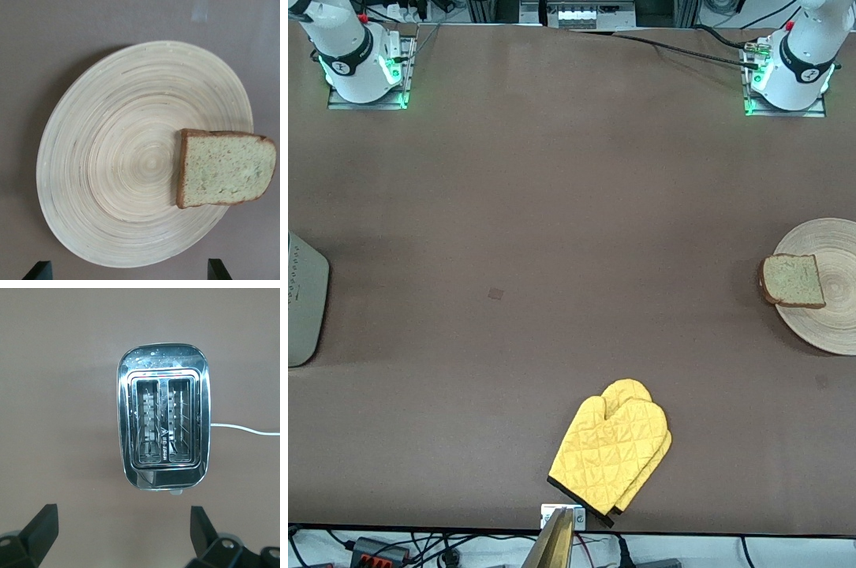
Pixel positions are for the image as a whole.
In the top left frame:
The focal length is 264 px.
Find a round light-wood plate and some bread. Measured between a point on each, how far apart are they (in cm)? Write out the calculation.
Round light-wood plate: pixel (112, 169), depth ≈ 33.6 cm
Bread: pixel (225, 168), depth ≈ 37.2 cm
Gap in the image plane ≈ 15.5 cm
Depth gap = 37.2 − 33.6 = 3.6 cm
Straight-line distance = √(gap in the image plane² + depth gap²) = √(15.5² + 3.6²) = 15.9 cm
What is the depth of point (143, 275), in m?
0.449
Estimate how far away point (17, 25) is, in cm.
24.3
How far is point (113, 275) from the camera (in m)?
0.419
